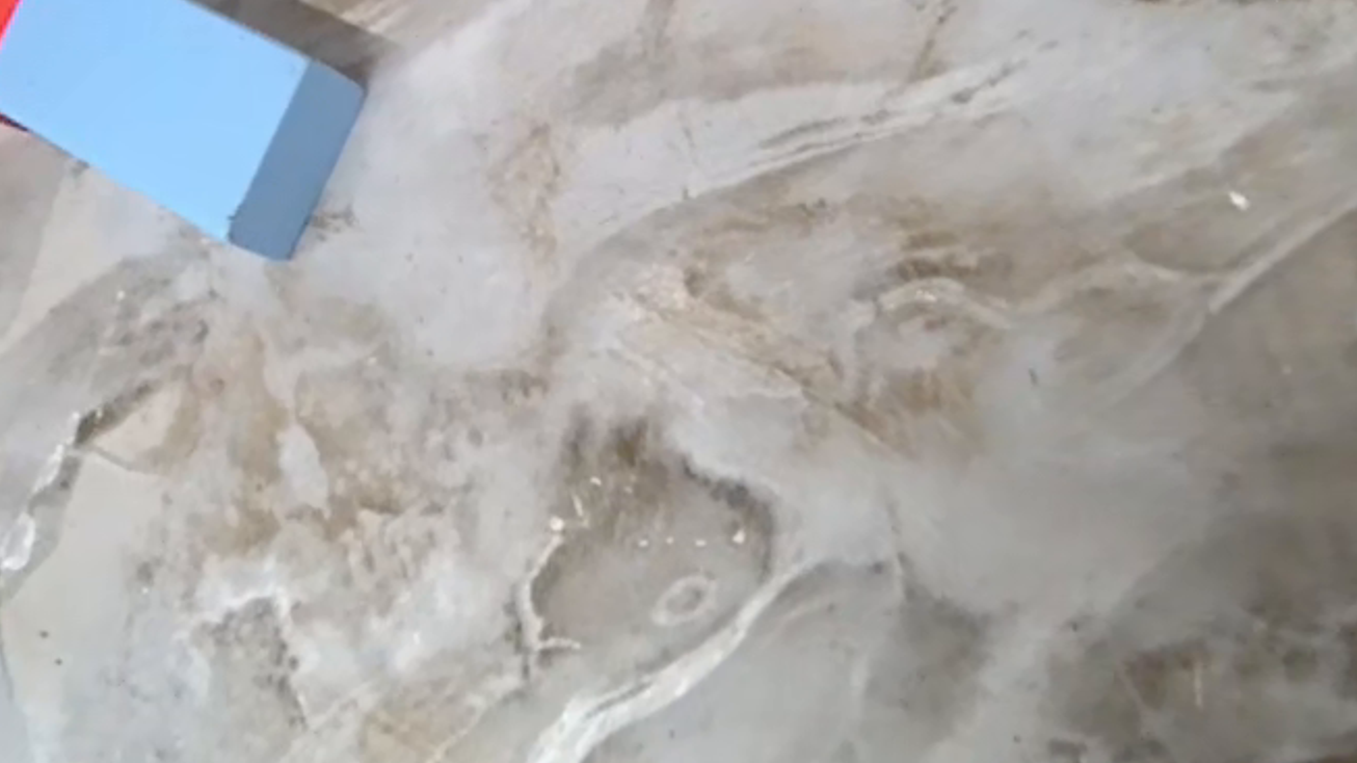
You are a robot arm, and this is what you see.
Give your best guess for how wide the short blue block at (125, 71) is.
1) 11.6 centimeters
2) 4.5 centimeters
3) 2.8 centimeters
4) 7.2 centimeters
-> 3) 2.8 centimeters
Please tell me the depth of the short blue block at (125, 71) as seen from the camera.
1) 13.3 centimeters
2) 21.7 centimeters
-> 2) 21.7 centimeters
